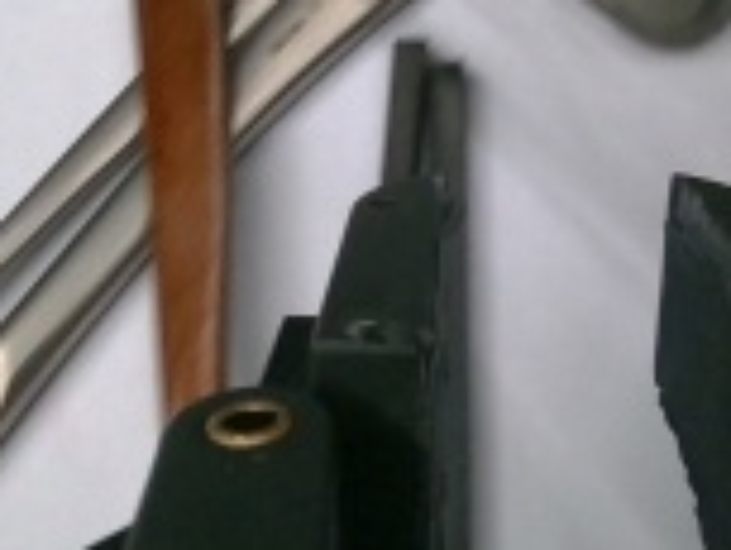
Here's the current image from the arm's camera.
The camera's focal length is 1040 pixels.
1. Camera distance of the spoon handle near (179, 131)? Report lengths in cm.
I'd say 16.5 cm.
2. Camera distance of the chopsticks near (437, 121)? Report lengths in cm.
I'd say 17.1 cm.
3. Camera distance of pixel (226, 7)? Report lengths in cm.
I'd say 18.8 cm.
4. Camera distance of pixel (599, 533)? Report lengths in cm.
I'd say 14.1 cm.
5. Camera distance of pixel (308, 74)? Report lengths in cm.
I'd say 17.9 cm.
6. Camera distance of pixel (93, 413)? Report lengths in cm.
I'd say 16.5 cm.
